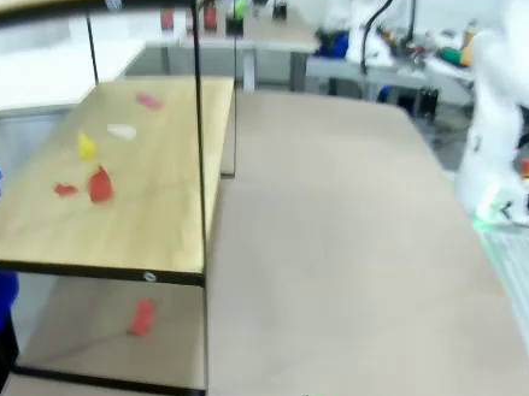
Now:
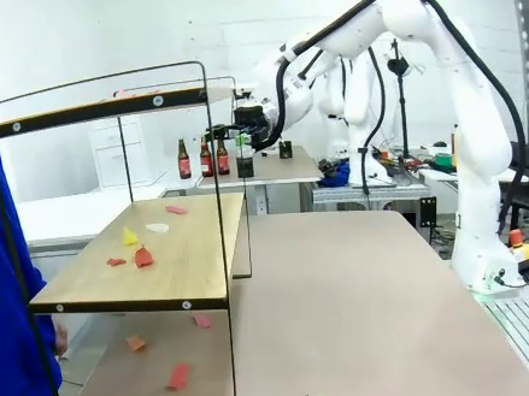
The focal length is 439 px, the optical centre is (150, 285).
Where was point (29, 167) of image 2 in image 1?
out of view
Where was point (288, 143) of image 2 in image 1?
[283, 7]
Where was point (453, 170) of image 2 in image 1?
[460, 67]
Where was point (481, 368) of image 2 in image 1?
[484, 345]
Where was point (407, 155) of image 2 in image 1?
[412, 40]
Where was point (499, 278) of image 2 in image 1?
[505, 210]
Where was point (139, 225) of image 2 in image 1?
[99, 126]
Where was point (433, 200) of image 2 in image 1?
[434, 93]
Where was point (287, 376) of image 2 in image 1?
[268, 325]
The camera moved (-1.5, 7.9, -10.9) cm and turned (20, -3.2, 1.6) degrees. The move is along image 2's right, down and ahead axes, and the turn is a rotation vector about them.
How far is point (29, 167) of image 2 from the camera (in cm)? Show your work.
Match in image 1: out of view, so can't triangulate
Depth ≈ 216.5 cm
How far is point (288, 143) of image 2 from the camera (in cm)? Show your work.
Match in image 1: (283, 7)
Lens distortion: too large to triangulate
Depth ≈ 254.4 cm
